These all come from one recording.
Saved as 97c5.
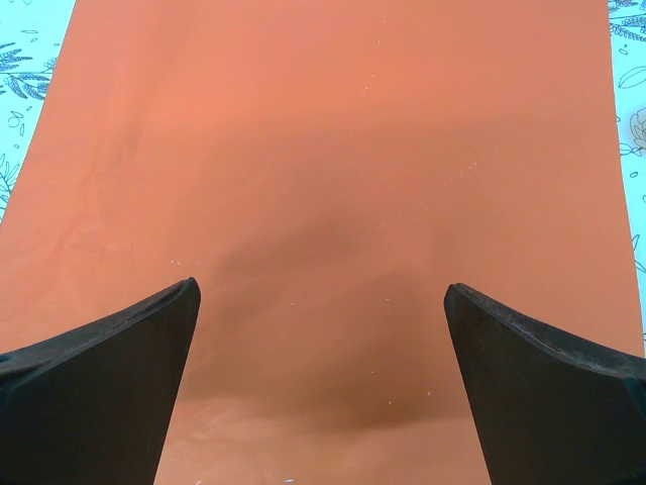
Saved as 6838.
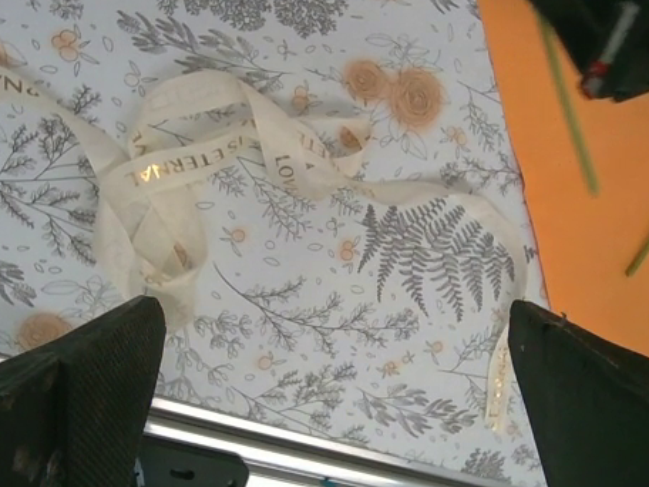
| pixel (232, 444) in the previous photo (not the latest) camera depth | 15.6 cm |
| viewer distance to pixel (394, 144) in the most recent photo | 40.4 cm |
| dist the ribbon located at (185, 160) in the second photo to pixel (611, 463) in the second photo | 29.6 cm |
